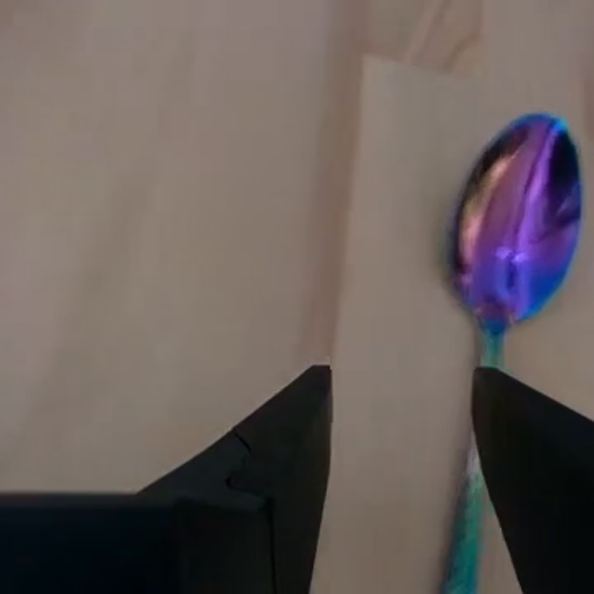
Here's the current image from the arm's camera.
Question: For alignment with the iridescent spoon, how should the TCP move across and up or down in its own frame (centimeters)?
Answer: 3.9 to the right, 2.0 up

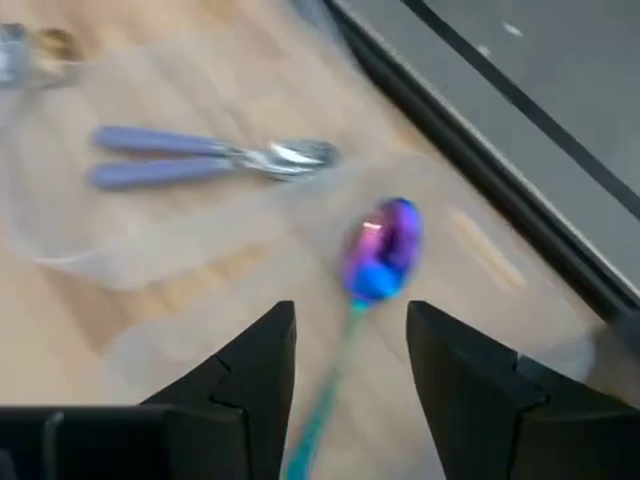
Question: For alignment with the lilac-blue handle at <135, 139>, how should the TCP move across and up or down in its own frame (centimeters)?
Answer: 13.6 to the left, 1.8 up

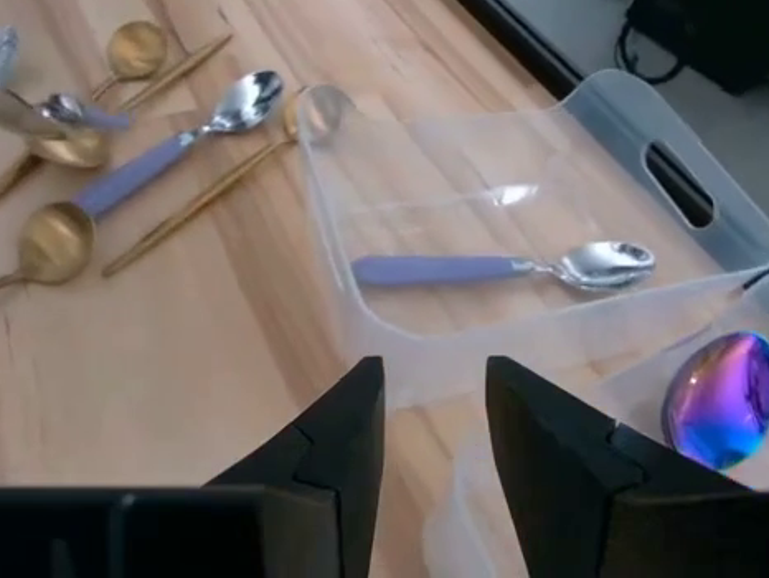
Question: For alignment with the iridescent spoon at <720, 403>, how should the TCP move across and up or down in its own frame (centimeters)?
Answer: 13.0 to the right, 7.3 down

